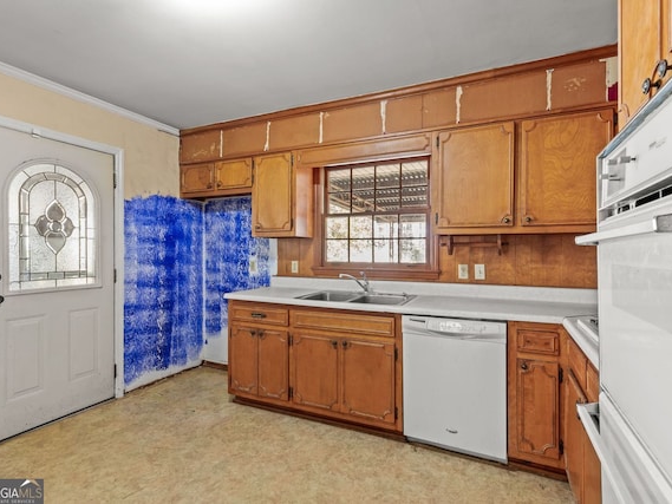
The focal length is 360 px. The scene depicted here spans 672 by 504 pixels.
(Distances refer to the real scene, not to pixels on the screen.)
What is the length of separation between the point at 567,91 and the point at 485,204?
860mm

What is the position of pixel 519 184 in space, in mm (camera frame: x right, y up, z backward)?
(1247, 458, -2439)

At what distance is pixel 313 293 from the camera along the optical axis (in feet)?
10.4

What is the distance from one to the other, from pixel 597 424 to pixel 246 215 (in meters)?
3.41

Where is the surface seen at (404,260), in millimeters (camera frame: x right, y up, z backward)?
(598, -71, -3140)

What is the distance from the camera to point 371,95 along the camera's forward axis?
291cm

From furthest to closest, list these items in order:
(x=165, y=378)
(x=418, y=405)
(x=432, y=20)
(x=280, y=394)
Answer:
(x=165, y=378)
(x=280, y=394)
(x=418, y=405)
(x=432, y=20)

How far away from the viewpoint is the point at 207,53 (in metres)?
2.35

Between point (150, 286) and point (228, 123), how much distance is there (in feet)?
5.78

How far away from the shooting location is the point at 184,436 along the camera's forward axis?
8.55 ft

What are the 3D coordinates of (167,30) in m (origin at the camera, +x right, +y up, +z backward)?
(-0.96, 1.26, -2.10)

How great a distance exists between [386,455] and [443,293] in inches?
48.8

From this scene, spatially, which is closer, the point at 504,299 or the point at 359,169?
the point at 504,299

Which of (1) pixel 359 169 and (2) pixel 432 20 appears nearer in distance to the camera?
(2) pixel 432 20

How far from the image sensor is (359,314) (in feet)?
8.52

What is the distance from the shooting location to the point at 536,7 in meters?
1.86

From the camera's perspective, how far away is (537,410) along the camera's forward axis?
6.82 ft

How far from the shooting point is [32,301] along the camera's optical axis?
8.90 ft

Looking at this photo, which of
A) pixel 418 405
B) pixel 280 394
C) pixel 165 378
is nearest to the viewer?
pixel 418 405

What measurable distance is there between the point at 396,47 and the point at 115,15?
1578 millimetres

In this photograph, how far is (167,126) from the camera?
12.2 feet

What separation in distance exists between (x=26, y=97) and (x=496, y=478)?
4019 millimetres

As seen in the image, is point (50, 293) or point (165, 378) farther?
point (165, 378)
